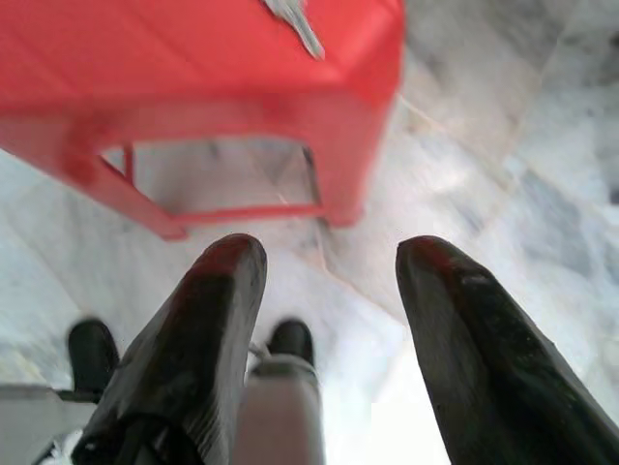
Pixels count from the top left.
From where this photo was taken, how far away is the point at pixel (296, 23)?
202 mm
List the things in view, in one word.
Stool
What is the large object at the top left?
A red plastic stool
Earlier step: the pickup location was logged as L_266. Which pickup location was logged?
The logged pickup location was L_266.
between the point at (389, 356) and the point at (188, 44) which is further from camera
the point at (389, 356)
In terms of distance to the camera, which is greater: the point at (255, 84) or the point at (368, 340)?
the point at (368, 340)
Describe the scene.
The camera looks down past two dark gripper fingers at a pale, marbled tile floor. A red plastic piece of furniture fills the upper left, with a small silvery object on top. Dark shoe-like shapes are visible near the bottom left.
